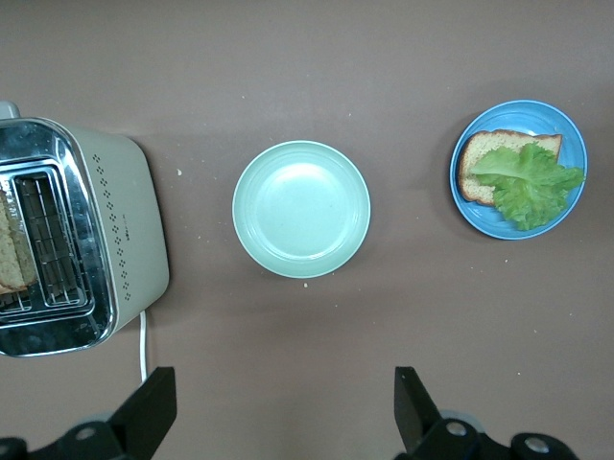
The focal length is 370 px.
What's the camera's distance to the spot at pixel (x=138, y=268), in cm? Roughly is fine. 46 cm
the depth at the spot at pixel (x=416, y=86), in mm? 534 mm
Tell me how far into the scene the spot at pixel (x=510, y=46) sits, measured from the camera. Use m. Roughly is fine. 0.53 m
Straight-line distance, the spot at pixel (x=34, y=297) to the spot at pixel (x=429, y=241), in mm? 510 mm
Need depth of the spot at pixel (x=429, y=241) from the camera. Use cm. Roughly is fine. 57 cm
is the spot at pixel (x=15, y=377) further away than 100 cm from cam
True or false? false
